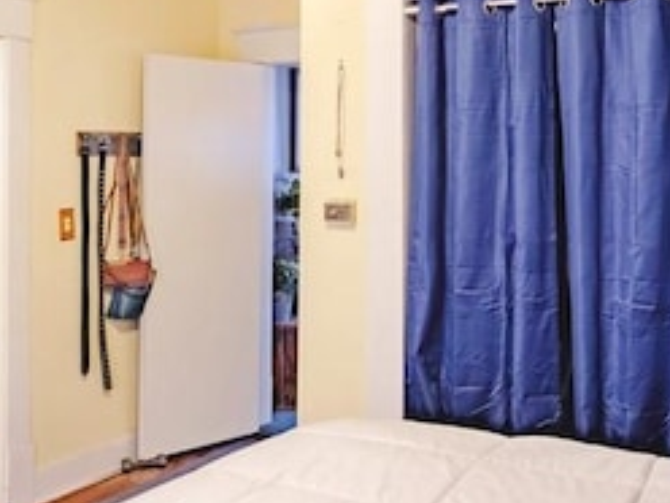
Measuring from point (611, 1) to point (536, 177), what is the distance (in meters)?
0.52

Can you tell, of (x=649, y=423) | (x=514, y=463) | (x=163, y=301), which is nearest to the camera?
(x=514, y=463)

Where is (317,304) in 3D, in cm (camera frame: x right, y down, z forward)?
(-6, 16, 292)

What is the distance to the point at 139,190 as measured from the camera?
12.9 feet

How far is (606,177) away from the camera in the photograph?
2.51 meters

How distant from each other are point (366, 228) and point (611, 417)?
34.1 inches

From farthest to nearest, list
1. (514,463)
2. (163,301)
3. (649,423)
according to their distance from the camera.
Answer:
(163,301)
(649,423)
(514,463)

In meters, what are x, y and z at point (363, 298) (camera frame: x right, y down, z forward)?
(0.08, 0.14, 2.83)

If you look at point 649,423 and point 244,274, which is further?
point 244,274

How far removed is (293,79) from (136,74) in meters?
1.52

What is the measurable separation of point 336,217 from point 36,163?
1387mm

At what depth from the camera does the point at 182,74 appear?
4.03m

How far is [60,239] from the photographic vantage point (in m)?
3.66

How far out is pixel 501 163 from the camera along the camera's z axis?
2.62 meters

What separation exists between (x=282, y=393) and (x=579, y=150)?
2837 millimetres

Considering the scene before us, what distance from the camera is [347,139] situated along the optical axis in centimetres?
280

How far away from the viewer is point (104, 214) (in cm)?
383

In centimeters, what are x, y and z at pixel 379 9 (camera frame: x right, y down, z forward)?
(13, -74, 269)

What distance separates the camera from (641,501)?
1846 mm

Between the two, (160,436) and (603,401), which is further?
(160,436)

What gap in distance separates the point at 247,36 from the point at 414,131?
1.94m

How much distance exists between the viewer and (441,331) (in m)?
2.74
